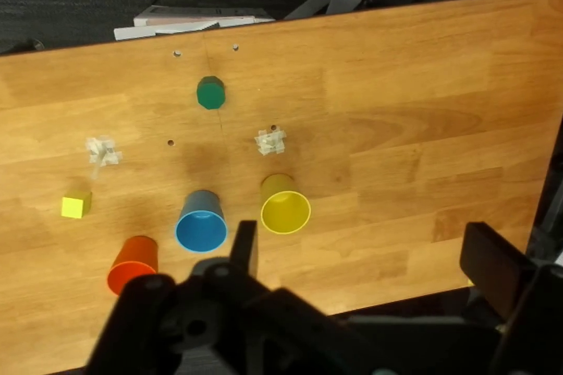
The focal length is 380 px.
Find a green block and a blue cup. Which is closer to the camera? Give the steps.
Green block: pixel (209, 86), depth ~ 51.8 cm
Blue cup: pixel (200, 230), depth ~ 62.2 cm
Comparison: 51.8 < 62.2
Closer: green block
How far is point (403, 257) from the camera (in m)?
0.784
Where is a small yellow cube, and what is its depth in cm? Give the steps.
Pixel: (75, 209)
Edge pixels: (75, 217), (77, 191)
Apparent span = sqrt((77 - 75)**2 + (217 - 191)**2) = 26 px
True span ~ 4.1 cm
Distance = focal length * true span / apparent span = 380 * 4.1 / 26 = 59.9 cm
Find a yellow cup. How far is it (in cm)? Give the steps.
Pixel: (286, 206)
Edge pixels: (285, 174), (285, 233)
Apparent span = 233 - 174 = 59 px
True span ~ 9.5 cm
Distance = focal length * true span / apparent span = 380 * 9.5 / 59 = 61.2 cm
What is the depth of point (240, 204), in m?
0.658
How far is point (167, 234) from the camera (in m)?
0.662
